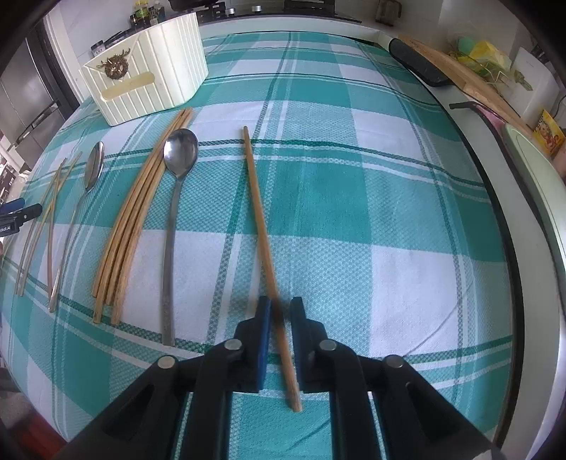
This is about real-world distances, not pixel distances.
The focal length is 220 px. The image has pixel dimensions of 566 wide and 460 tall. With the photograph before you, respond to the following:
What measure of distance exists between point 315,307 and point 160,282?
0.342ft

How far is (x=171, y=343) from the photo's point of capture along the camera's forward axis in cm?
11.6

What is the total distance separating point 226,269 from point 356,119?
19.8cm

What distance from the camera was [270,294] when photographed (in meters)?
0.129

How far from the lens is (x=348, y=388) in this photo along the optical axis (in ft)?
0.167

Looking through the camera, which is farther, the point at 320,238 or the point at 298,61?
the point at 298,61

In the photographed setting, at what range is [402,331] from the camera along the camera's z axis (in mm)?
115

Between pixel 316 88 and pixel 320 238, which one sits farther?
pixel 316 88

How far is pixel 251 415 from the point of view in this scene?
0.099 m

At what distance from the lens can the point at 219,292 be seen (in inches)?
5.11

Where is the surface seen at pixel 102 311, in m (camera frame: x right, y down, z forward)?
(-0.137, 0.052, 0.122)

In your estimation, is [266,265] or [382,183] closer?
[266,265]

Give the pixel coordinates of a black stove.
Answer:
[247,10]

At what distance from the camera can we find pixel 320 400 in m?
0.102

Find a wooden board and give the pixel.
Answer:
[466,80]

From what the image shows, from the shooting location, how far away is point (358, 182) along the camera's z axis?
0.160 m

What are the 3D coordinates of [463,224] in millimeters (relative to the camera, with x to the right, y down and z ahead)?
(167, -18, 144)

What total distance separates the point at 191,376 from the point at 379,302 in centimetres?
11.3

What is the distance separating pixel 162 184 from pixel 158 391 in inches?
6.60
